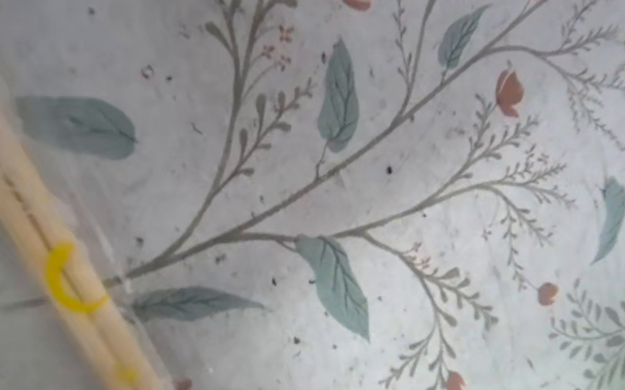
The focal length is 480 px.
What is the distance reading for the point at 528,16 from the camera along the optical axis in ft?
0.507

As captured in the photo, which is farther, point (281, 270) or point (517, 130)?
point (517, 130)

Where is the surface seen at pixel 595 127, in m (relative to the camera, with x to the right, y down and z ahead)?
(0.088, -0.018, 0.170)

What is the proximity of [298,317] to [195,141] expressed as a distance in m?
0.042

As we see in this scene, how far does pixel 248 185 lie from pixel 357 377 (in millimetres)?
51

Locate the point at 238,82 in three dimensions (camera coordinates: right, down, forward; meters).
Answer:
(-0.016, -0.021, 0.106)

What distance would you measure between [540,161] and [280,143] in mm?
87

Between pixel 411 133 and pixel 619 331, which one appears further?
pixel 619 331

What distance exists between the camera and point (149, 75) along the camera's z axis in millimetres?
97

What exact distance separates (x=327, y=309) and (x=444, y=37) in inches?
2.86

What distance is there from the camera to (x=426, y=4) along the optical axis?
13.4 centimetres

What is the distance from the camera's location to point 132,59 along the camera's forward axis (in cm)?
9.6

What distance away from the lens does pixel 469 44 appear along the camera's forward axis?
0.463ft

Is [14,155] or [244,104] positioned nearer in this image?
[14,155]

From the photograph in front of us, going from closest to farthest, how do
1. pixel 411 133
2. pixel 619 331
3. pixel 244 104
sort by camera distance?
pixel 244 104, pixel 411 133, pixel 619 331

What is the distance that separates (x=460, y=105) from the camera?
0.138 m

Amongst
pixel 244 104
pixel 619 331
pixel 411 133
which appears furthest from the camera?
pixel 619 331

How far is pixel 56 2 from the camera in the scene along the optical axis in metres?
0.090

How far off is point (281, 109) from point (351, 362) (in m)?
0.057

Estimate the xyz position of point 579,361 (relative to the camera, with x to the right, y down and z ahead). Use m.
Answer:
(0.085, 0.051, 0.159)

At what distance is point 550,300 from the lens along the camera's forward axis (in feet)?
0.505

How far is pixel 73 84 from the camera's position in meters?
0.090
